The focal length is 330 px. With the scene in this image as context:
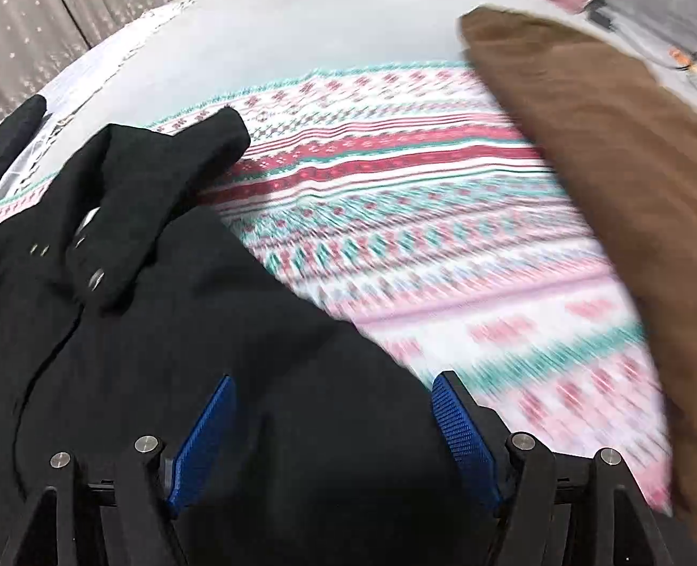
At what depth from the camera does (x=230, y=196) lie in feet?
0.66

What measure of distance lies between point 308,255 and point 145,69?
1.465ft

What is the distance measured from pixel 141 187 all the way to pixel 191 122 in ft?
0.35

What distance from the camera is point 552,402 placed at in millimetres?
129

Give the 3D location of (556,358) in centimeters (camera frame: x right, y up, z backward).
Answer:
(10.4, -3.7, -13.8)

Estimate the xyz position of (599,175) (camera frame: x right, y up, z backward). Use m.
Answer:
(0.161, 0.069, -0.158)

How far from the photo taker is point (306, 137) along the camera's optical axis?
216mm

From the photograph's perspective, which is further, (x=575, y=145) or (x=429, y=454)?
(x=575, y=145)

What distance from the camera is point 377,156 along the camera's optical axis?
0.20 meters

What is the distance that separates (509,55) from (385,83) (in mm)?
117

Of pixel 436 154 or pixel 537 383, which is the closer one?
pixel 537 383

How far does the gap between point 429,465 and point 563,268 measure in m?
0.13

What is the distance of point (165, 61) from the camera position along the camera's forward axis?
0.34 metres

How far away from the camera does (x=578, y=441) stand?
0.12 metres

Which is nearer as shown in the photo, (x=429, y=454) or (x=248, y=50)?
(x=429, y=454)

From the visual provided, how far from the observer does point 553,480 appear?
0.05m

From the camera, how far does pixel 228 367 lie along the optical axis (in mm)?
129

